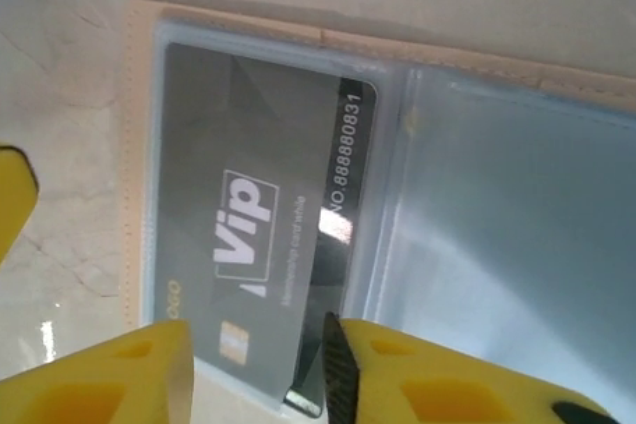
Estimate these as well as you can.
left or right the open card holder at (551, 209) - Right.
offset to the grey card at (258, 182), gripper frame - 0.0 centimeters left, 0.6 centimeters up, 4.6 centimeters forward.
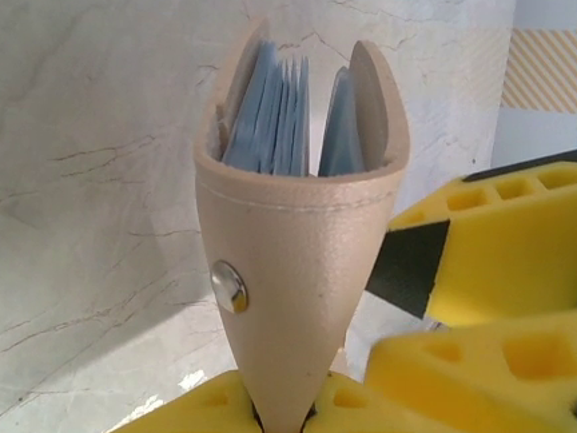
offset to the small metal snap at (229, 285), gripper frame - 0.7 centimeters left, 3.5 centimeters up, 1.4 centimeters back.
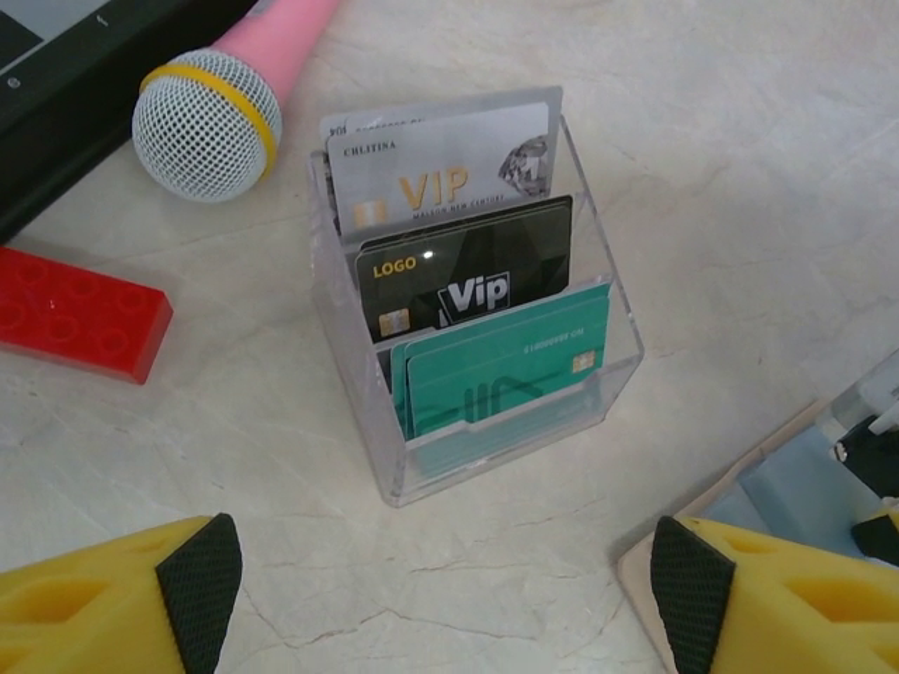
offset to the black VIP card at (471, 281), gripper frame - 1.0 centimeters right, 0.3 centimeters up, 12.2 centimeters forward.
